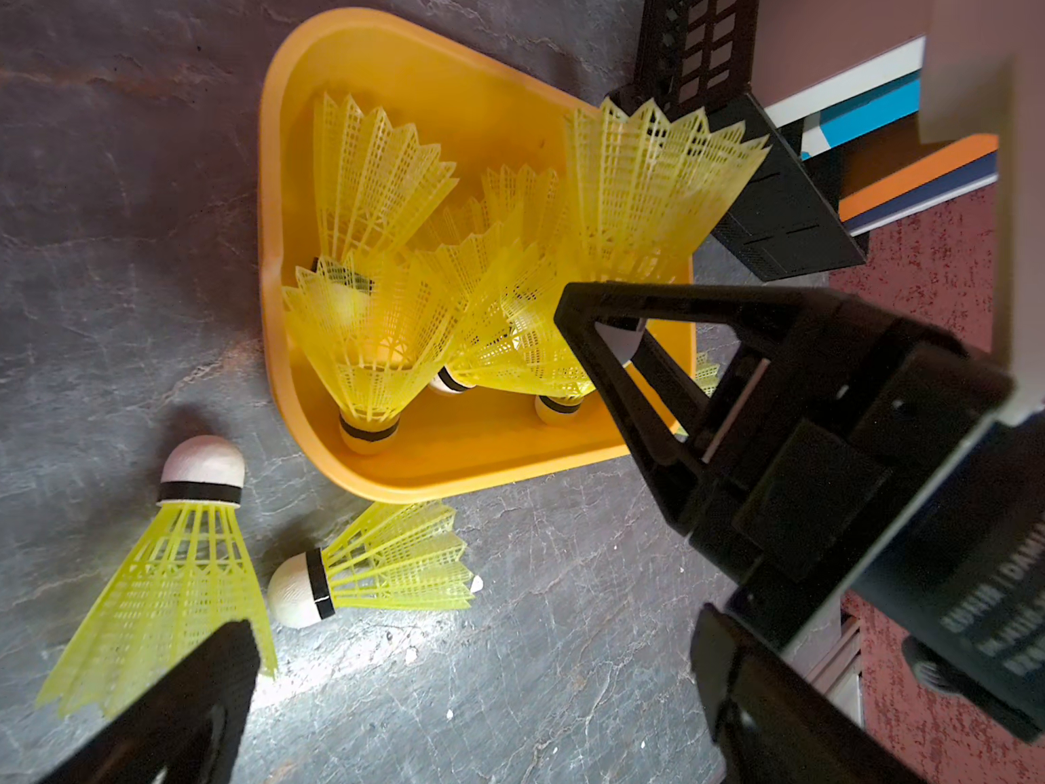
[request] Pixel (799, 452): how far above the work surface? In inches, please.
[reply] 6.9
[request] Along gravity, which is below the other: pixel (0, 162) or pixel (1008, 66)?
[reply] pixel (0, 162)
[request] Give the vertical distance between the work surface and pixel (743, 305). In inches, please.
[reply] 6.4
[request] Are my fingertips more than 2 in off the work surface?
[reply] Yes
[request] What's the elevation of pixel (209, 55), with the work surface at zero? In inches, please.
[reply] 0.0
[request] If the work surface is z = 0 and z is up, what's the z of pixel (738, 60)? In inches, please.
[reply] 3.2
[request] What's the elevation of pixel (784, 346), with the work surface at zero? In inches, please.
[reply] 6.8
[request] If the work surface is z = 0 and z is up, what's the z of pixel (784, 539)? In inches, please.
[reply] 6.8
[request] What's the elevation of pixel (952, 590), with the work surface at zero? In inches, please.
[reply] 7.6
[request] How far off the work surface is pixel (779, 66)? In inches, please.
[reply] 3.7
